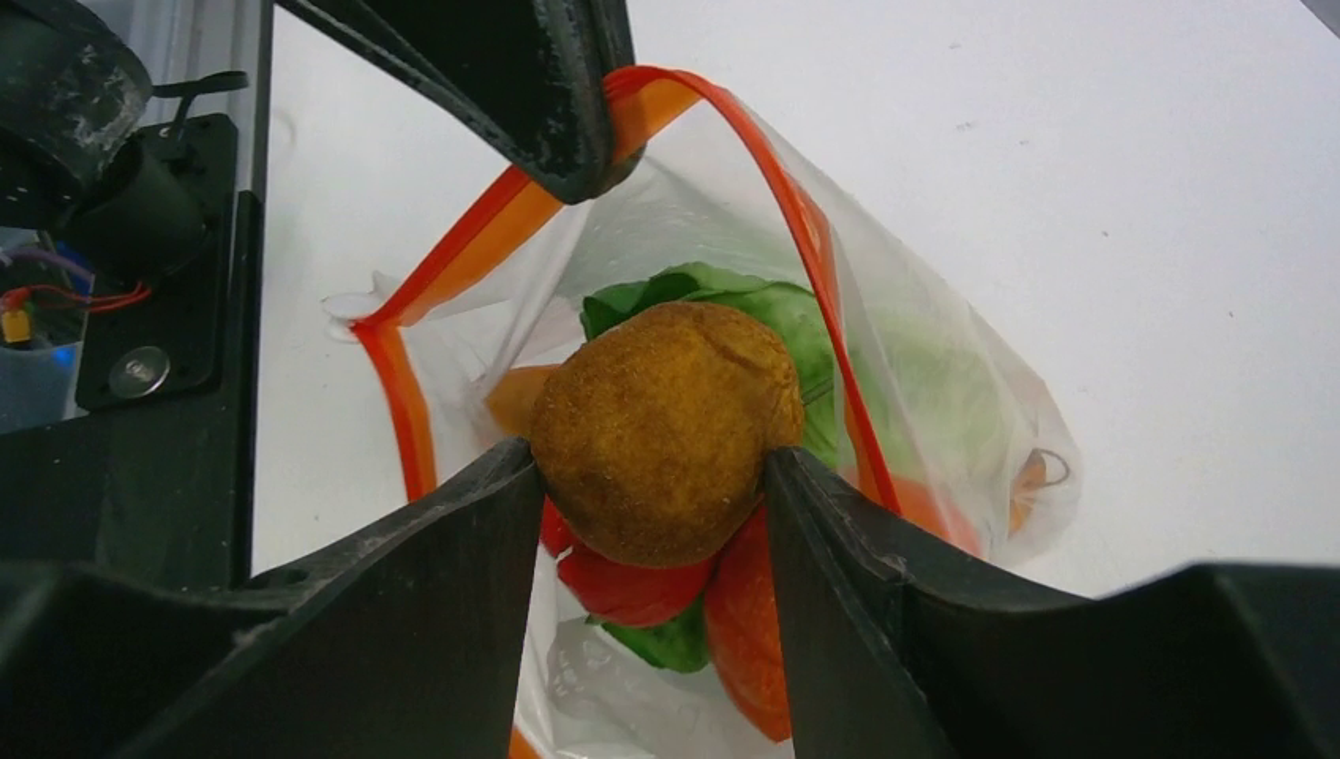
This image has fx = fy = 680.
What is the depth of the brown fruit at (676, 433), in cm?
13.8
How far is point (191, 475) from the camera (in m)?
0.332
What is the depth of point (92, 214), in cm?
33.0
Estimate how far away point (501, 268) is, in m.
0.151
